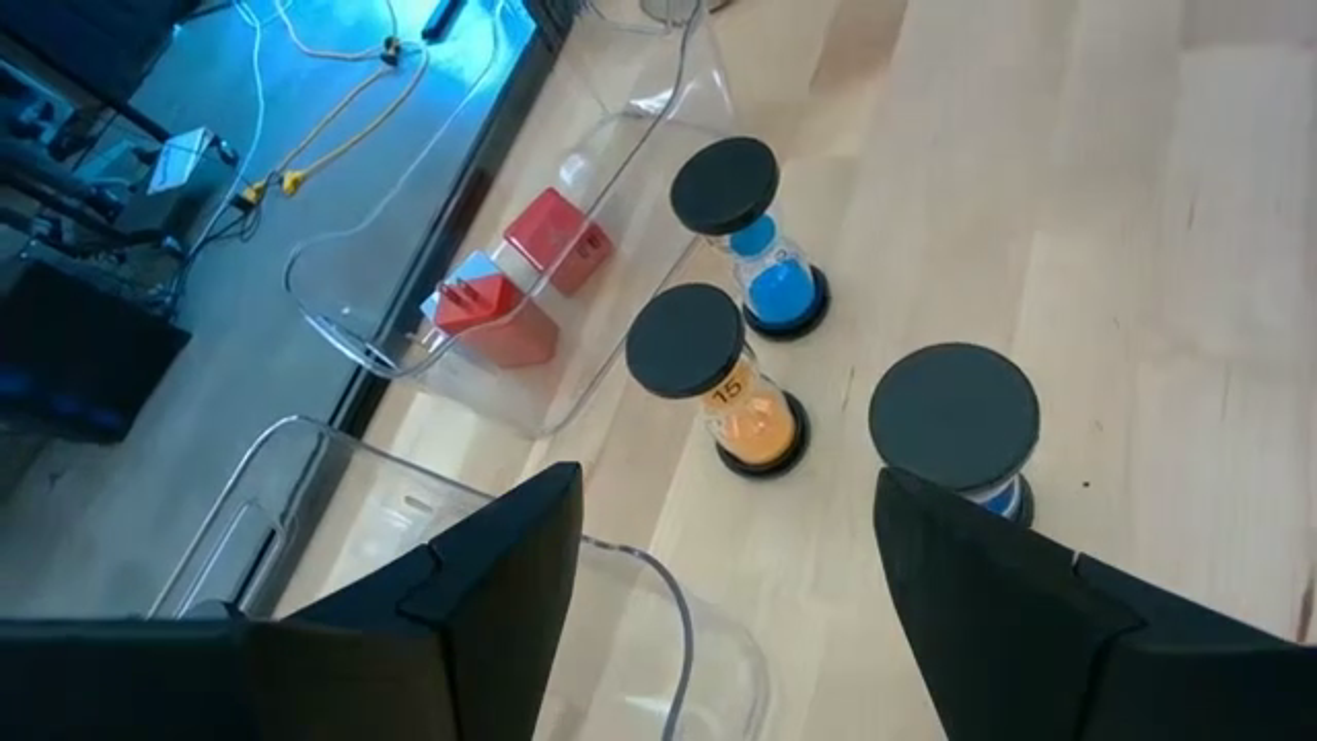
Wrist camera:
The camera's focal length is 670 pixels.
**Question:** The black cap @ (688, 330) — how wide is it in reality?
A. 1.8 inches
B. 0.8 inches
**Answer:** A

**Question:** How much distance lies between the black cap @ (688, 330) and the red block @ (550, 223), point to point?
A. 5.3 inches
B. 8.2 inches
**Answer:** B

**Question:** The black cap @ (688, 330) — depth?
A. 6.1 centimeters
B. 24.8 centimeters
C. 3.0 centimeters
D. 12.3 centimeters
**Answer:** B

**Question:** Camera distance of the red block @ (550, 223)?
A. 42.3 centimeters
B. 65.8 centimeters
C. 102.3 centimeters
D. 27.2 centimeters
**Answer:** A

